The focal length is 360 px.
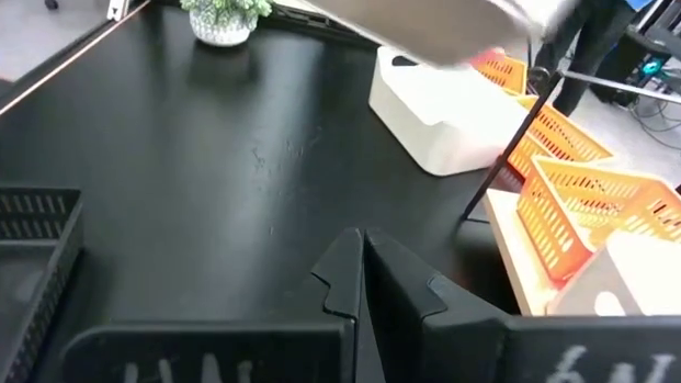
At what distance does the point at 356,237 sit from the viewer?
0.318 ft

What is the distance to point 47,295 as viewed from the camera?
23.9 cm

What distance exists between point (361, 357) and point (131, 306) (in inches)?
7.56

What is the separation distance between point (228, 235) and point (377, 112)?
335 mm

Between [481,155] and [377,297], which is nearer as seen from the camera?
[377,297]

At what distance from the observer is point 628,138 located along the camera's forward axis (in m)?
2.780

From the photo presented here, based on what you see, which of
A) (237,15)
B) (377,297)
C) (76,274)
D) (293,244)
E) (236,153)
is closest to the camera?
(377,297)

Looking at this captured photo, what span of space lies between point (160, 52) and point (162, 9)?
21.1cm

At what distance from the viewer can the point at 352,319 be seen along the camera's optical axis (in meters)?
0.060

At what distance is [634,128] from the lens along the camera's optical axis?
2963 millimetres

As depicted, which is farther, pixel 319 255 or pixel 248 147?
pixel 248 147

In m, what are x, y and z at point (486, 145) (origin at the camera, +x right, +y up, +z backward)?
(0.199, 0.063, -0.489)

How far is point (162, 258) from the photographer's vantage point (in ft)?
1.069

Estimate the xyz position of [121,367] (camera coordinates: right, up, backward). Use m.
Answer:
(-0.022, -0.018, -0.035)

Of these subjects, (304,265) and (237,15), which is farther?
(237,15)

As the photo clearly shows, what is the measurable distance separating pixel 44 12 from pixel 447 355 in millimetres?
3091

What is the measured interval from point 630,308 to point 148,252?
364 millimetres

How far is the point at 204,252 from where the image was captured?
34.0cm

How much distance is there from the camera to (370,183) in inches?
18.69

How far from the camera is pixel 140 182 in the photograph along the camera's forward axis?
0.390 metres

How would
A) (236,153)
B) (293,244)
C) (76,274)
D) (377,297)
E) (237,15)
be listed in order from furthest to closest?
(237,15)
(236,153)
(293,244)
(76,274)
(377,297)

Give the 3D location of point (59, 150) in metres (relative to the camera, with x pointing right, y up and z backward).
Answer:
(-0.321, 0.046, -0.401)

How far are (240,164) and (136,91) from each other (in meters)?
0.228
